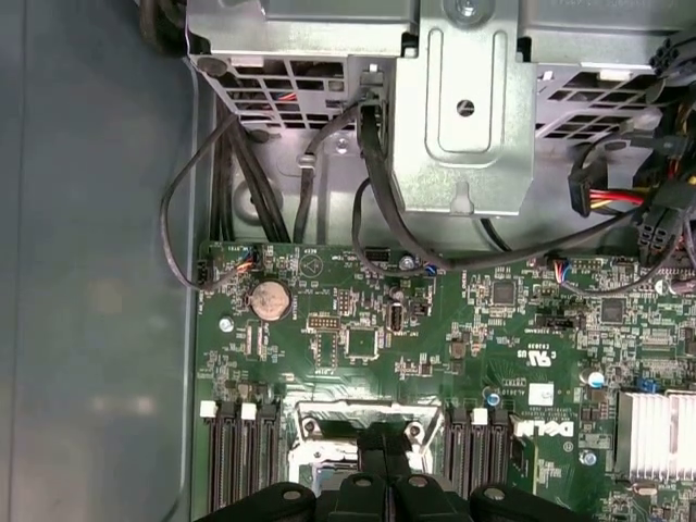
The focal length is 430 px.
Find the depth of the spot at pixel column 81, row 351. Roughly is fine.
approximately 5 in
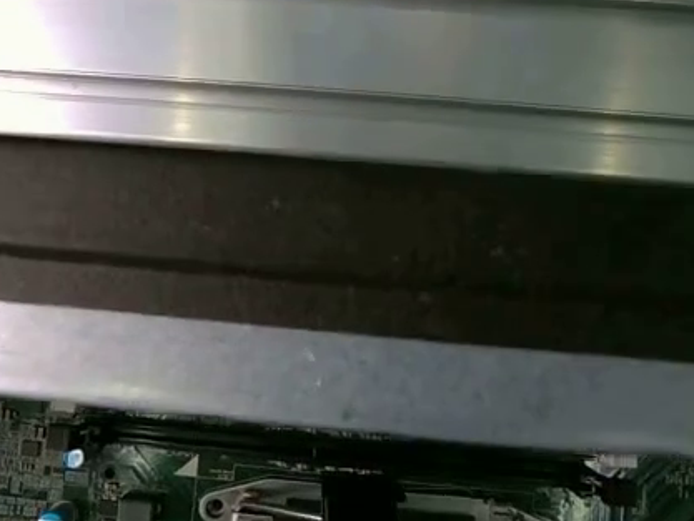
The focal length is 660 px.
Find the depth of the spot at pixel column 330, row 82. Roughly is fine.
approximately 9 in
